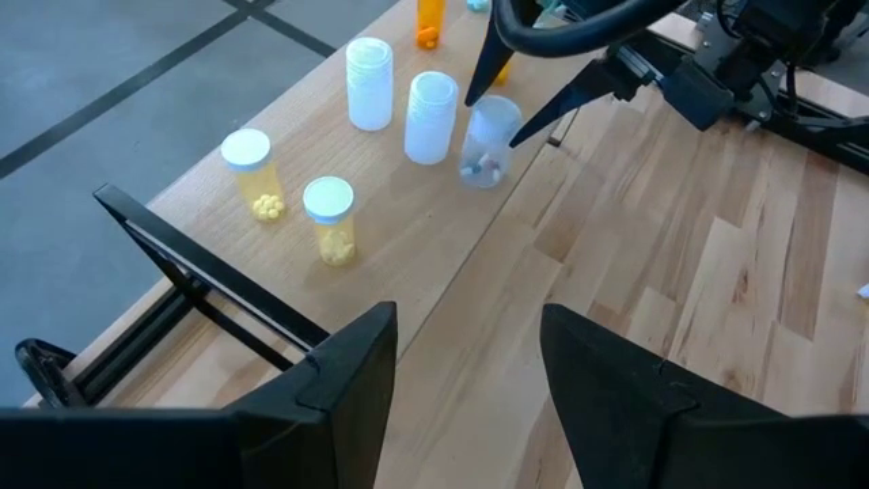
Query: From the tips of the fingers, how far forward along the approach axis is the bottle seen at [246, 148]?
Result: 0.152 m
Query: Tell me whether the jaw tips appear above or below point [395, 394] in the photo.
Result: above
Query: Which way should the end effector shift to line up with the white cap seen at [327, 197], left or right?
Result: left
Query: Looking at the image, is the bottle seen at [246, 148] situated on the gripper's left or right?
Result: left
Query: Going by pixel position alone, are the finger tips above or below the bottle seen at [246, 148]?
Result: below
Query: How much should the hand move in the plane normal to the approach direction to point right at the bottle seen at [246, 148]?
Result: left 0.117 m, then up 0.024 m
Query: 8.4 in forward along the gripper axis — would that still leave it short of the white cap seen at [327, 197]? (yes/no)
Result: no
